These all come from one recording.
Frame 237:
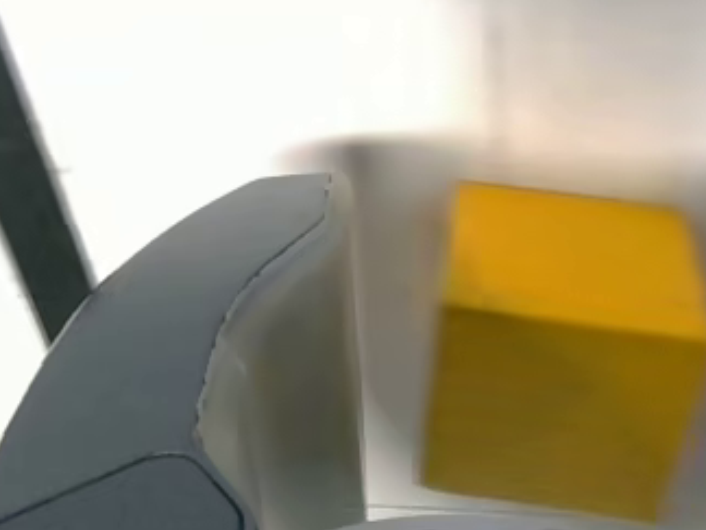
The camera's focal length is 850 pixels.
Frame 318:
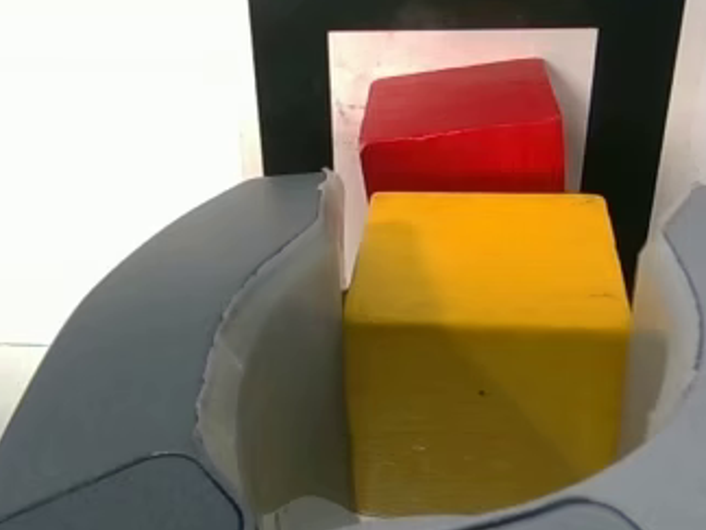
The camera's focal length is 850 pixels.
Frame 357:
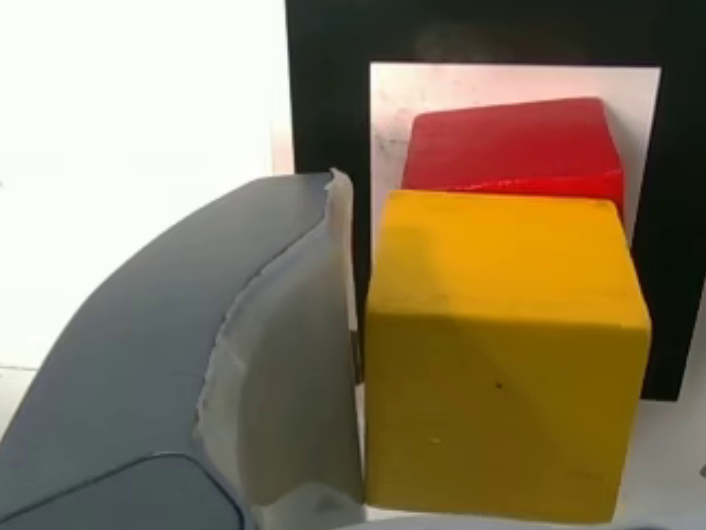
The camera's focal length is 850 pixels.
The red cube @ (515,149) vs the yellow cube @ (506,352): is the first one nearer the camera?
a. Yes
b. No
b
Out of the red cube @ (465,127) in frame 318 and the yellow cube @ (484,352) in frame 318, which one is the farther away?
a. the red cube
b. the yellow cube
a
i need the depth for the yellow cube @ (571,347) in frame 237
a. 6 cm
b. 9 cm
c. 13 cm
c
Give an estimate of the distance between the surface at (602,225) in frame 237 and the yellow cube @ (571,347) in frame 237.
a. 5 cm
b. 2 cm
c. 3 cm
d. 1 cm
c
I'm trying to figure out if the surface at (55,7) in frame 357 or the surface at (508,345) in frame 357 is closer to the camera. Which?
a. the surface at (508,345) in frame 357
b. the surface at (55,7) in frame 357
a
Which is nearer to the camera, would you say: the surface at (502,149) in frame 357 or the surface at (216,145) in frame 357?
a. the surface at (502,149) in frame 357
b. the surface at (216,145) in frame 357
a
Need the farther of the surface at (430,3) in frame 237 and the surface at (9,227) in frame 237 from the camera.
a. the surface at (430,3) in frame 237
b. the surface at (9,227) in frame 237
b
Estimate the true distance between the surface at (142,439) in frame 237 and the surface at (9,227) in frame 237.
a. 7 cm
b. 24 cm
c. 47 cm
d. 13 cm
d
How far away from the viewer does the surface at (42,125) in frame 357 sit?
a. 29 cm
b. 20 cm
b
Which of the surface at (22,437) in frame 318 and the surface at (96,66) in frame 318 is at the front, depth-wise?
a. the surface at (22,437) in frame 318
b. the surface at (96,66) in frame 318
a
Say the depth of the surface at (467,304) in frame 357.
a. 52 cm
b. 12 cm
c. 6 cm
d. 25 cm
b
